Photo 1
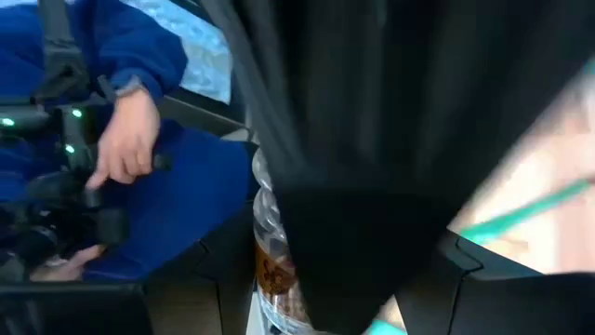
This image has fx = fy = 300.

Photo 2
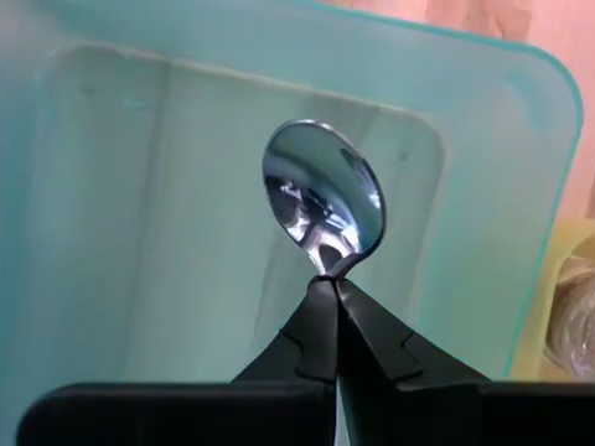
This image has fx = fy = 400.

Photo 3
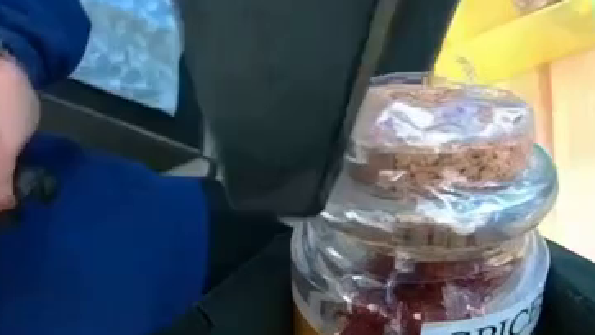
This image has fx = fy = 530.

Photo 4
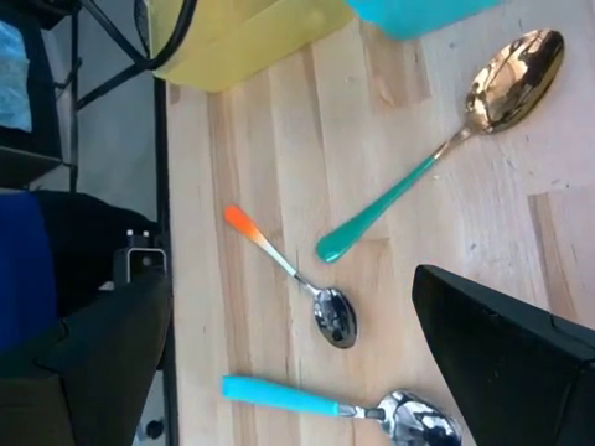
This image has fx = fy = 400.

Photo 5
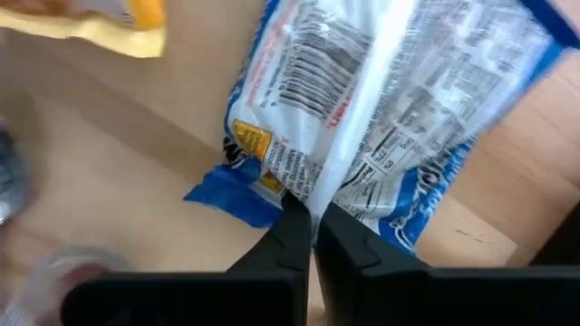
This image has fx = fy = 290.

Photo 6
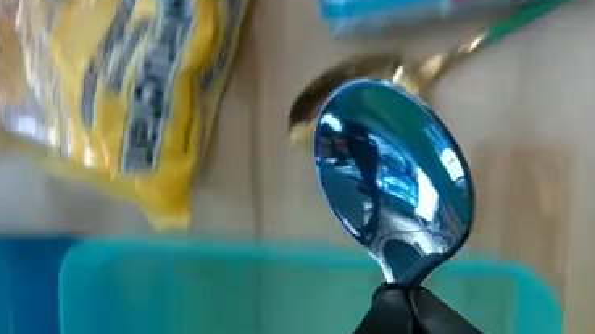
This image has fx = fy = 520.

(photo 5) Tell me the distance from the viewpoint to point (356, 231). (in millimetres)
About 75 mm
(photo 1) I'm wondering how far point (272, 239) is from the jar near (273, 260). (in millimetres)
About 6 mm
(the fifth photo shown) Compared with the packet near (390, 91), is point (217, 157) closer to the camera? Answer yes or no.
No
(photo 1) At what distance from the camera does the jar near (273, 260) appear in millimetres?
About 78 mm
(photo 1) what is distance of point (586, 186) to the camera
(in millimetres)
About 240 mm
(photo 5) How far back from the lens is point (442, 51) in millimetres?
About 101 mm
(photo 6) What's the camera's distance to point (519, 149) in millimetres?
About 219 mm
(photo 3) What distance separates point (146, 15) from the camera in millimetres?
About 2646 mm
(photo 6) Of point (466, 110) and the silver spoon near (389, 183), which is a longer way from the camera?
Point (466, 110)
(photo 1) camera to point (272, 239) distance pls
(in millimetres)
About 78 mm
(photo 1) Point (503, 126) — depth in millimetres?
About 35 mm
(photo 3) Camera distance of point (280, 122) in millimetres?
About 64 mm
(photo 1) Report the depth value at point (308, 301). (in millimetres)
About 56 mm
